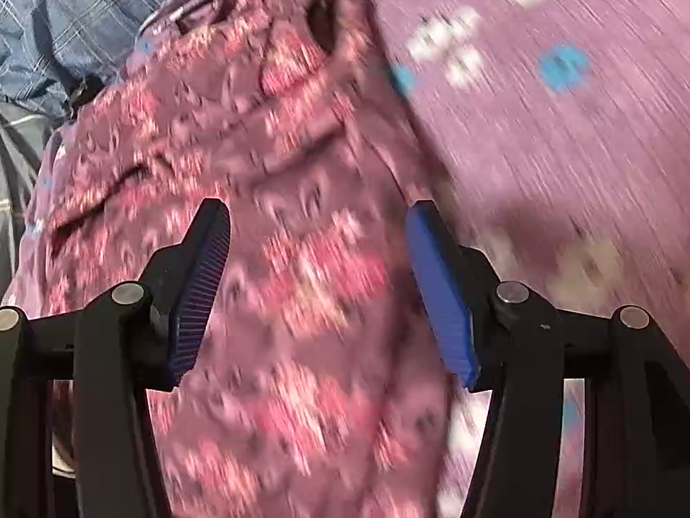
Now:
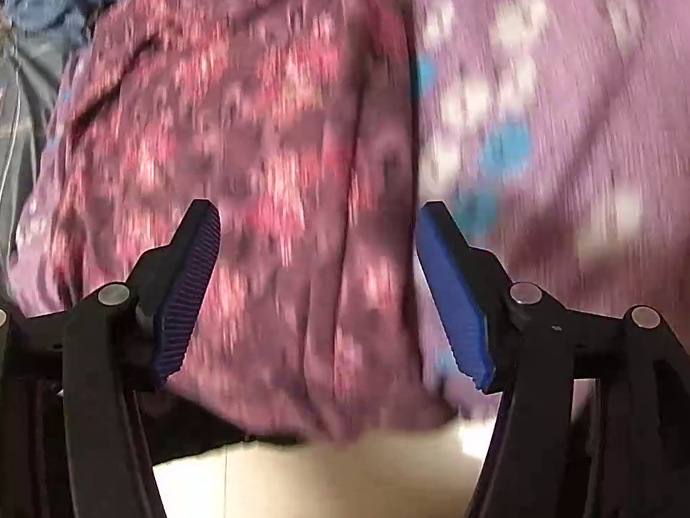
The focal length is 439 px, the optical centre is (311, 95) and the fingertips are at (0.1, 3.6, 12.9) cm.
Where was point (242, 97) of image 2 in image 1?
[247, 279]
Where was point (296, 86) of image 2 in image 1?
[314, 288]
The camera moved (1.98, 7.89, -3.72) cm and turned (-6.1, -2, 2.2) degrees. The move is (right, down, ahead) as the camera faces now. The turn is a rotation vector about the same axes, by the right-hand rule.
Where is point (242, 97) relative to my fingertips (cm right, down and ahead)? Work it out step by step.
Match in image 1: (247, 279)
Lens distortion: too large to triangulate
Depth ≈ 27.9 cm
Right of the camera = (x − centre x) × depth / focal length = (242 − 311) × 27.9 / 439 = -4.4 cm
Down from the camera = (y − centre y) × depth / focal length = (97 − 95) × 27.9 / 439 = 0.1 cm
From the fingertips = (right, down, depth) − fingertips = (-4.4, 0.1, 27.9) − (0.1, 3.6, 12.9) = (-4.5, -3.5, 15.0) cm
Would the fingertips close on that exact spot? no
